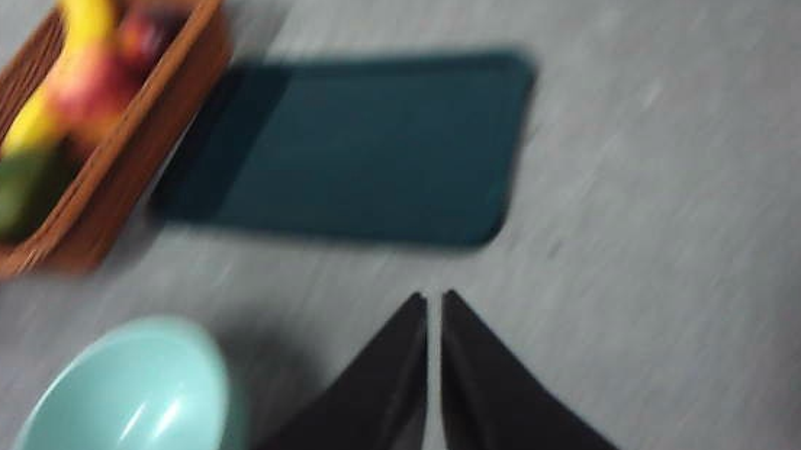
| lateral correction for the bowl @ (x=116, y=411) | left |
| the dark tray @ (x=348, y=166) horizontal offset from tool tip | left by 5.6cm |
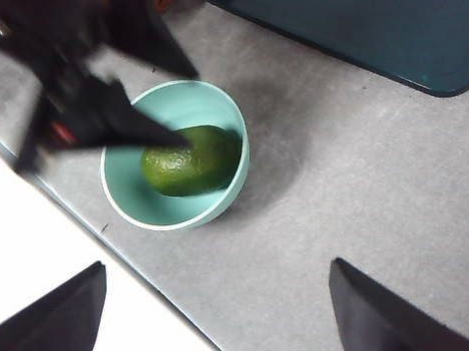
| lateral correction for the bowl @ (x=131, y=198) | left |
